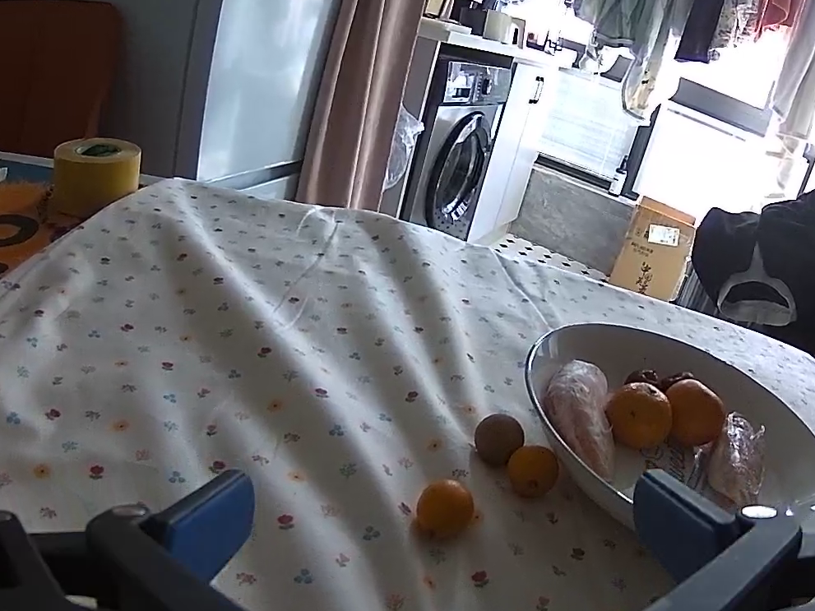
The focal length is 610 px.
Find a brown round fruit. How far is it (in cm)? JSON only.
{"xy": [500, 438], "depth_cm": 30.6}
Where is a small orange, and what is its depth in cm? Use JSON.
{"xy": [444, 508], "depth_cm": 25.1}
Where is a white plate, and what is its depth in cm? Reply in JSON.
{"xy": [804, 441], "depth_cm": 34.5}
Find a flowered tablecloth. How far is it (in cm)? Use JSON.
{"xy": [142, 358], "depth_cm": 30.4}
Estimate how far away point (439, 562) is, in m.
0.242
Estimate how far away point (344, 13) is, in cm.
110.3
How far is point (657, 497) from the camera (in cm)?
12.2
